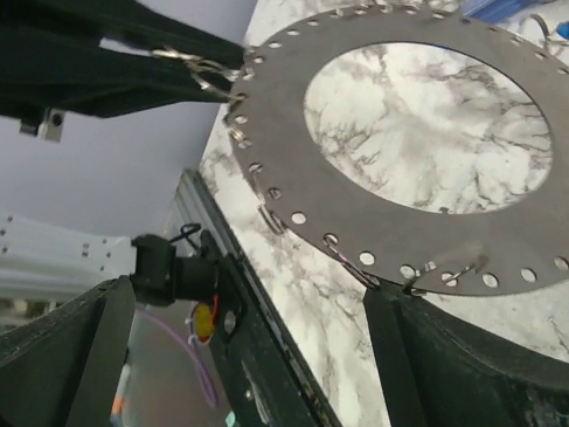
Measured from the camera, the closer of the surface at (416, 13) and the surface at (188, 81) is the surface at (188, 81).
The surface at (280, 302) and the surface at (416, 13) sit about 37.7 cm from each other.
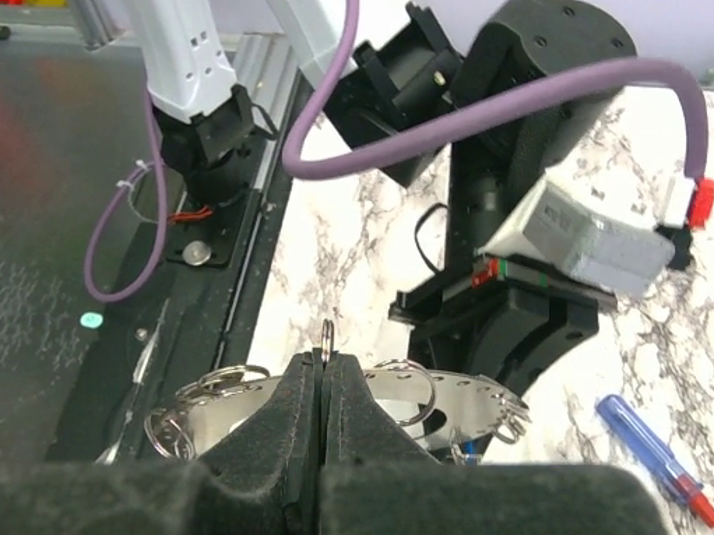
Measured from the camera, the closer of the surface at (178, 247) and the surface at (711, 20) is the surface at (178, 247).
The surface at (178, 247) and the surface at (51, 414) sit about 20.1 cm from each other.
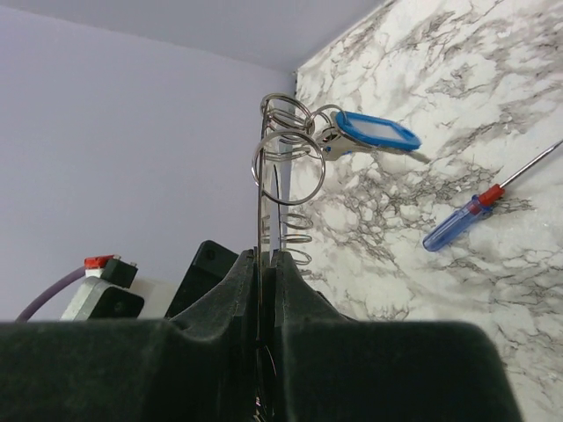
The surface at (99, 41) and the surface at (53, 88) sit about 13.6 cm from each other.
